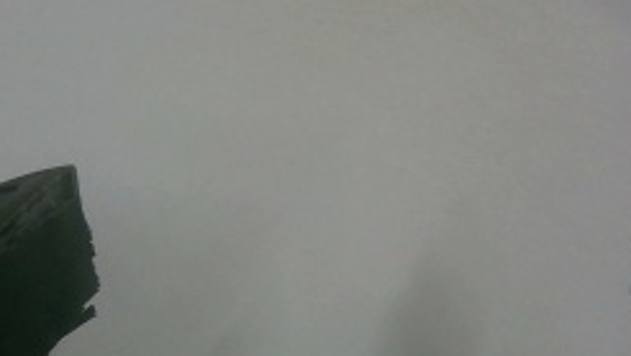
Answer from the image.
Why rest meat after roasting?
Resting lets the juices settle back into the meat, so less is lost when it is carved.
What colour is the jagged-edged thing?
It is a very dark, greenish black.
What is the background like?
A plain, pale grey surface
Give an estimate of the distance between the surface at (450, 144) and the spot @ (303, 80). I need it in millimetres. Use a full sentence.
The estimated distance from the spot @ (303, 80) to the surface at (450, 144) is 56 mm.
Tell me the distance from the viewpoint to the spot @ (303, 80). I need it in millimetres. Use a full sentence.
The range from the camera to the spot @ (303, 80) is 198 mm.
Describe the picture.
A dark object with a ragged edge juts in at the lower left against a plain, pale grey surface with faint shadows.
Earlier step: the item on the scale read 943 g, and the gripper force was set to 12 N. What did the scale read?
943 g
